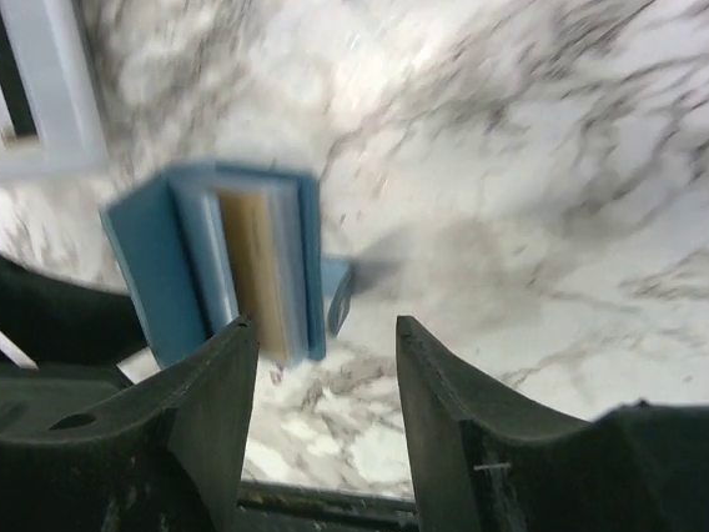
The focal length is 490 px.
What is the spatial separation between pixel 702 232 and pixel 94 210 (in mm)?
318

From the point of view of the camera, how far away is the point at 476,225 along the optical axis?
19.5 cm

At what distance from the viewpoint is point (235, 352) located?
0.385 ft

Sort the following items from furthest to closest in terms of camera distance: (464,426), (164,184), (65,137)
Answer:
(65,137) → (164,184) → (464,426)

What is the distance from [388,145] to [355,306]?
0.08 meters

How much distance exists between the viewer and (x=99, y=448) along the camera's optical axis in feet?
0.18

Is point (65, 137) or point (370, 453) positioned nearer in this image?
point (65, 137)

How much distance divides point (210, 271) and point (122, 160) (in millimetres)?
107

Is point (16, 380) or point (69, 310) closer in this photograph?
point (16, 380)

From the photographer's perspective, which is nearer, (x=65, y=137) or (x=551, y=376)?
(x=551, y=376)

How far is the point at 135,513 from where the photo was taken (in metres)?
0.06

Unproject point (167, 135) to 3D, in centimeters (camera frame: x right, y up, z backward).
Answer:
(-9.8, 6.8, -25.3)

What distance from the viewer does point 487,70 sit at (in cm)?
17.0

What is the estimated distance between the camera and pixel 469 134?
18.2 cm

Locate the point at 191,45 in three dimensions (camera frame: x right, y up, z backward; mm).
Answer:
(-75, 102, -223)

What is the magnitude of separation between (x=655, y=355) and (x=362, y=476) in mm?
177

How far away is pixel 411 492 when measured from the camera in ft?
0.91

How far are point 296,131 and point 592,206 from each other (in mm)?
124

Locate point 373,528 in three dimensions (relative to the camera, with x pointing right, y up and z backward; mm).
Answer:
(12, -166, -309)

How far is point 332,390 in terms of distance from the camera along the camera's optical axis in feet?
0.89

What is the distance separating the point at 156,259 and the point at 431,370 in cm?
15.5

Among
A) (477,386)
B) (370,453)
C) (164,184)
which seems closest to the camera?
(477,386)

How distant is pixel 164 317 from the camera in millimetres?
220
